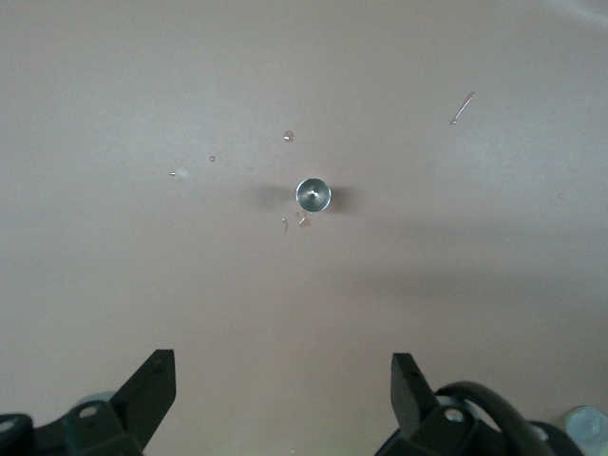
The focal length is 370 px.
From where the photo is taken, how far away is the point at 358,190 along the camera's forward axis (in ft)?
2.06

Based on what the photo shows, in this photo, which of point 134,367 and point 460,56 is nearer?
point 460,56

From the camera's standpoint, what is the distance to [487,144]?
0.61 m

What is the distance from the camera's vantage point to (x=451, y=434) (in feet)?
0.32

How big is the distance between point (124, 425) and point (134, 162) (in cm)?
61.4

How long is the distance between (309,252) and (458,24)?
442 millimetres

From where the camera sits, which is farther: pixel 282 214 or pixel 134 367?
pixel 134 367

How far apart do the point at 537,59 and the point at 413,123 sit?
219 mm

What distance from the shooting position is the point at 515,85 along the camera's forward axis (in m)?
0.60

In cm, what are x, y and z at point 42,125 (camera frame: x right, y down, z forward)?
(-45.0, -18.1, 62.1)

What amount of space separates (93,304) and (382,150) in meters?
0.58

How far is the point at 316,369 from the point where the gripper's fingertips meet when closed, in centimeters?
54.9

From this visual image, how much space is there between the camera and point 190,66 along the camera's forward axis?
0.60m

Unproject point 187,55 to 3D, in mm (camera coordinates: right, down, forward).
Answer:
(-196, -290, 599)

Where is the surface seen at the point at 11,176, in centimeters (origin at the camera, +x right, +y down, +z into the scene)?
(-51.3, -9.7, 63.4)

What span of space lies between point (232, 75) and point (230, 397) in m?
0.58

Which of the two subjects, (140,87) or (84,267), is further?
(84,267)

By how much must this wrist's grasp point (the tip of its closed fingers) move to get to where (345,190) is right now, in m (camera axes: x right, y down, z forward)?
(0.076, -0.133, 0.463)

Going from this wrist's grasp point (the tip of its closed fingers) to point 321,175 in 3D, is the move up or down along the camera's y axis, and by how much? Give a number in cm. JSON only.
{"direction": "up", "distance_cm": 15.9}

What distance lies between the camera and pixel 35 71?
608mm

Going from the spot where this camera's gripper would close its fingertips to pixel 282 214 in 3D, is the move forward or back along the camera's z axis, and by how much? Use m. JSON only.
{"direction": "forward", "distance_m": 0.471}

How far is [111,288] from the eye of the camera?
662 millimetres

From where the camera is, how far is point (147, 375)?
13.1cm

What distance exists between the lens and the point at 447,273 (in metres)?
0.65

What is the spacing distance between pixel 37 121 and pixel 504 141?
2.588 feet
